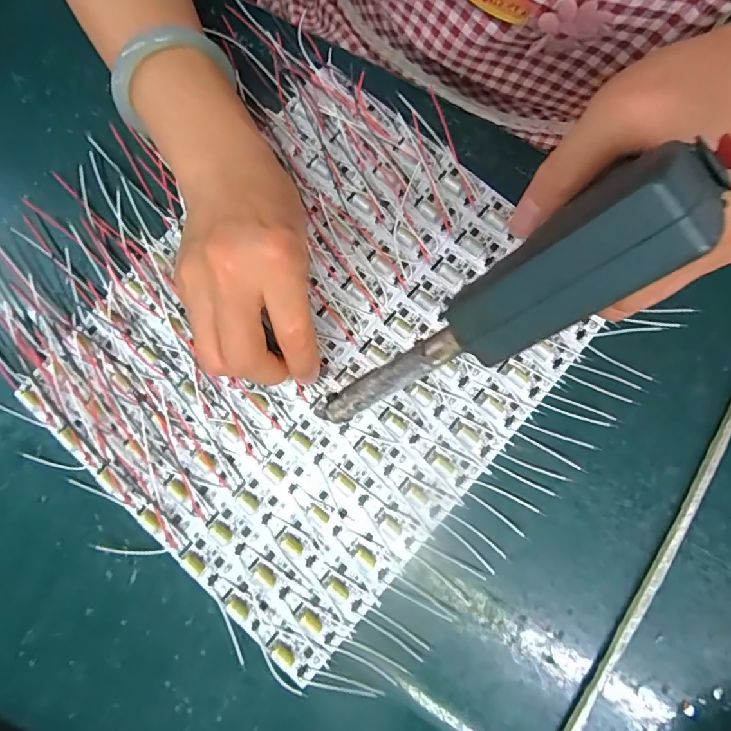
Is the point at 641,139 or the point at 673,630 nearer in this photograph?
the point at 641,139

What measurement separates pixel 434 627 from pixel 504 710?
0.055 metres

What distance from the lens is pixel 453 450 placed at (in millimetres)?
282

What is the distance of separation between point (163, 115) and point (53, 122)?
114 mm

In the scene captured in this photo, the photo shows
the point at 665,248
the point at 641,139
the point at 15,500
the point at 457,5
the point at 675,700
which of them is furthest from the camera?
the point at 15,500

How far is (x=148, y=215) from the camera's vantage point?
0.300 metres

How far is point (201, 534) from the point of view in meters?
0.287

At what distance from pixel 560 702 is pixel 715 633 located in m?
0.092

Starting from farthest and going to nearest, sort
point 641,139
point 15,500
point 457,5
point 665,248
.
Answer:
point 15,500 > point 457,5 > point 641,139 > point 665,248

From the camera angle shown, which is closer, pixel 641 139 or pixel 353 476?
pixel 641 139

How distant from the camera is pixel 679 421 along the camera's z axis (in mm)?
276

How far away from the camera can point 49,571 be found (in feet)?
0.955

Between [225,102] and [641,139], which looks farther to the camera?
[225,102]

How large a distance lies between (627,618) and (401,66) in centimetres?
38.8

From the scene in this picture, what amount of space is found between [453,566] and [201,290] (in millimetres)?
201

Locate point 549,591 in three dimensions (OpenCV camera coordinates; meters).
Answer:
(0.102, 0.123, 0.272)

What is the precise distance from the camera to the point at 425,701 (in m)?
0.270

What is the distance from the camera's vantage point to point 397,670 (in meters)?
0.273

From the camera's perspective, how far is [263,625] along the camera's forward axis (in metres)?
0.279

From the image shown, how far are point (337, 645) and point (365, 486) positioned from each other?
0.280ft

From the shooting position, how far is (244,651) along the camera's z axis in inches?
10.81

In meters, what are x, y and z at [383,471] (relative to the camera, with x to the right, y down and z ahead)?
(0.011, 0.060, 0.283)

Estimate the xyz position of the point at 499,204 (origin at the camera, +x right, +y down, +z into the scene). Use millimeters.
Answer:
(84, -101, 293)
